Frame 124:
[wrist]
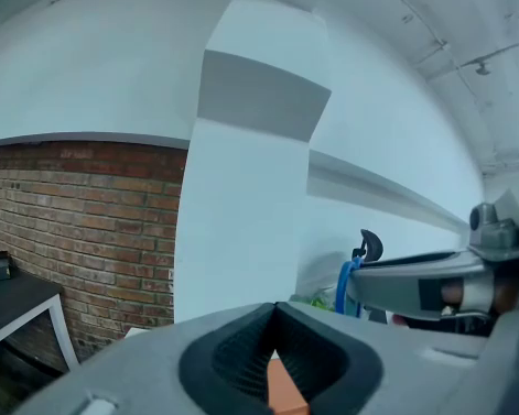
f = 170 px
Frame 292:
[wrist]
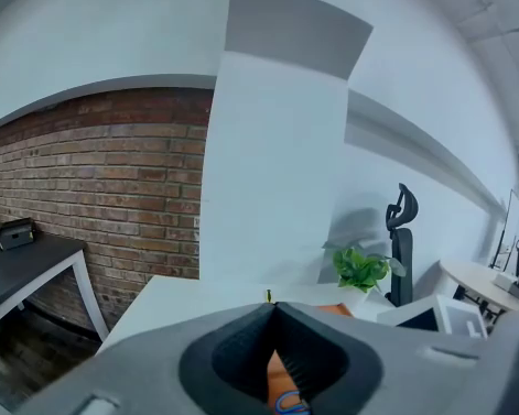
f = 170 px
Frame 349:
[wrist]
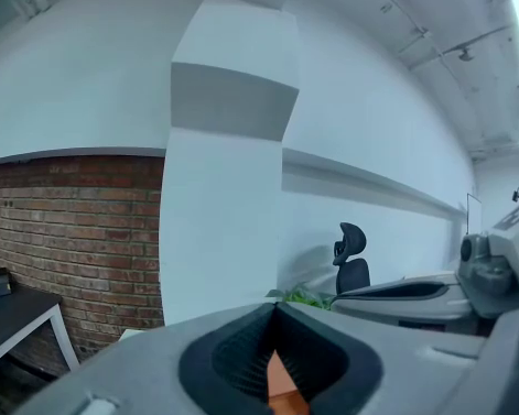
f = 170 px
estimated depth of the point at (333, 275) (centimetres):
87.9
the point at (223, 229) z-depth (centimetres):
55.7
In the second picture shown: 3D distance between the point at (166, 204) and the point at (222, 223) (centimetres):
33.4
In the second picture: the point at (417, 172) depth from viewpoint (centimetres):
74.8
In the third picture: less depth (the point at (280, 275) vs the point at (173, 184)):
point at (173, 184)
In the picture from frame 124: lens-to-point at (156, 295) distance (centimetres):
62.2
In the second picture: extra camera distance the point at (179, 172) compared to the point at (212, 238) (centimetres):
15.0
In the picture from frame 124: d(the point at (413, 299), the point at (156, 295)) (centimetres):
85.4
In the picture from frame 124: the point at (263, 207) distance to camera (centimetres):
54.6
